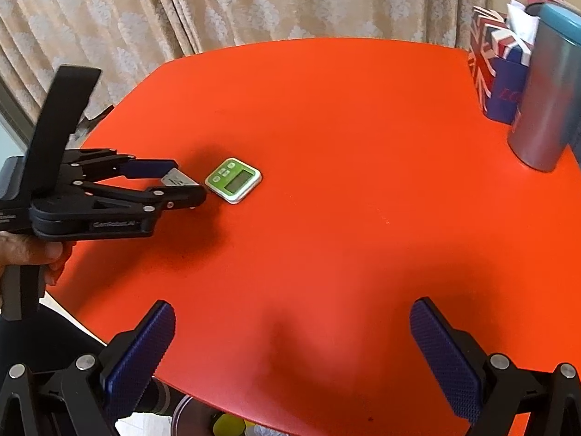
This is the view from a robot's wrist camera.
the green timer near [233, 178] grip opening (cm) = 4
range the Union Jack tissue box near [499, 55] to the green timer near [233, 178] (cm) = 29
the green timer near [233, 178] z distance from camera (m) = 0.26
